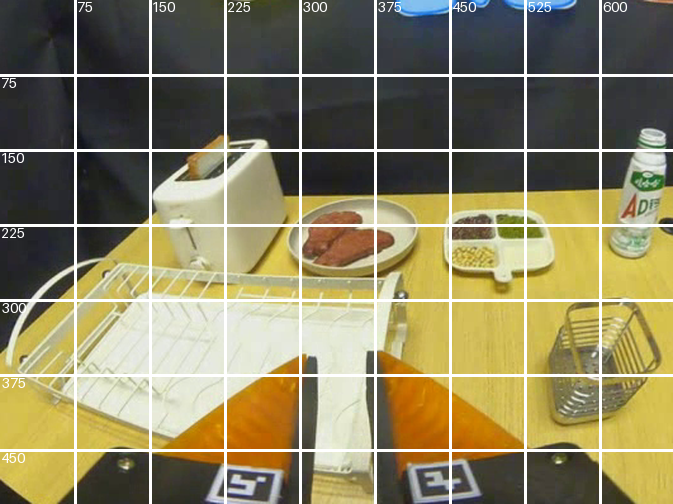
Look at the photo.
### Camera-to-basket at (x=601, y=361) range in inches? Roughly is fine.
Approx. 13 in.

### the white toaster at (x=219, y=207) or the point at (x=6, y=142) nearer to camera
The white toaster at (x=219, y=207).

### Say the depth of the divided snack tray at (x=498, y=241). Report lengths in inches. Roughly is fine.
Approx. 22 in.

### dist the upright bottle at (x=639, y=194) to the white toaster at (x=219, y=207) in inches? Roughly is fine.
Approx. 22 in.

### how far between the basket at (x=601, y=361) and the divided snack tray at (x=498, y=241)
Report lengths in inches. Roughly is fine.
Approx. 11 in.

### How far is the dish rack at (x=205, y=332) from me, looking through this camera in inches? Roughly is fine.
Approx. 20 in.

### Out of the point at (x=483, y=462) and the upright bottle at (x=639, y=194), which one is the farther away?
The upright bottle at (x=639, y=194).

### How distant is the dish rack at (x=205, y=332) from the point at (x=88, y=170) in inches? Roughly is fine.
Approx. 29 in.

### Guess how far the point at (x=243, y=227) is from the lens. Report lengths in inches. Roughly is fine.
Approx. 23 in.

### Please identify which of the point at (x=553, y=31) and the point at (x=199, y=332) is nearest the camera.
The point at (x=199, y=332).

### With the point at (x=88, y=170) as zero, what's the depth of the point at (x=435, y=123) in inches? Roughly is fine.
Approx. -7 in.

